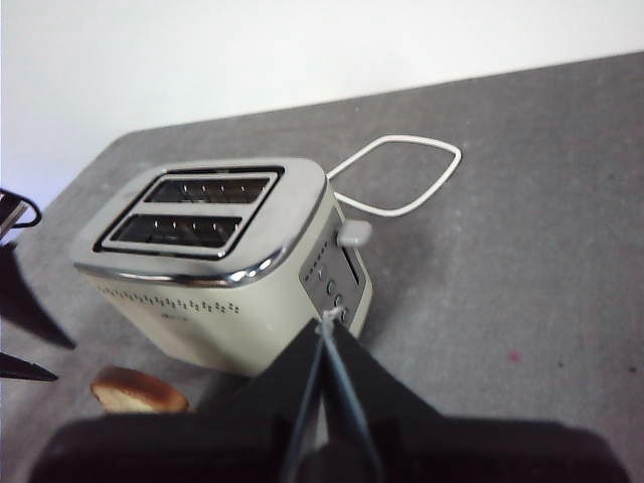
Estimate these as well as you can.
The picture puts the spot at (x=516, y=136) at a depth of sixty-two centimetres.
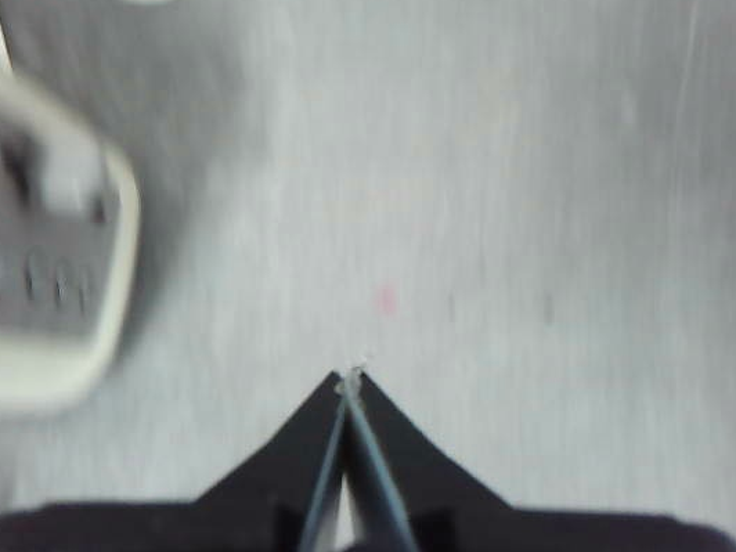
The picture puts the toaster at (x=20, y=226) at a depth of twenty-four centimetres.
